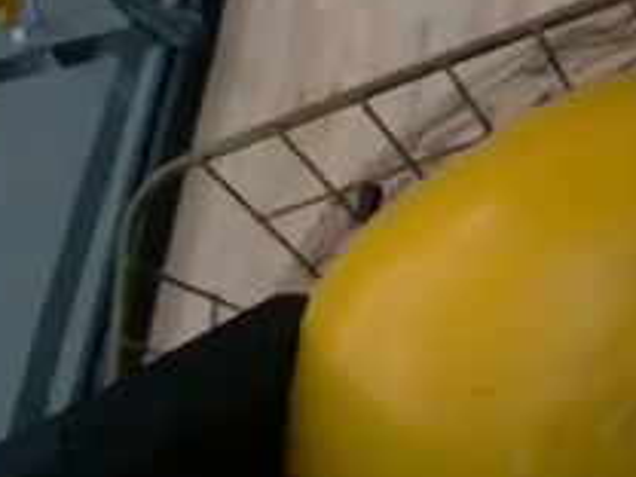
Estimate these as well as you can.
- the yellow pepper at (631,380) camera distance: 7.8 cm
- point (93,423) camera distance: 7.9 cm
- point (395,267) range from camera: 9.0 cm
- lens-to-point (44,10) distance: 248.8 cm
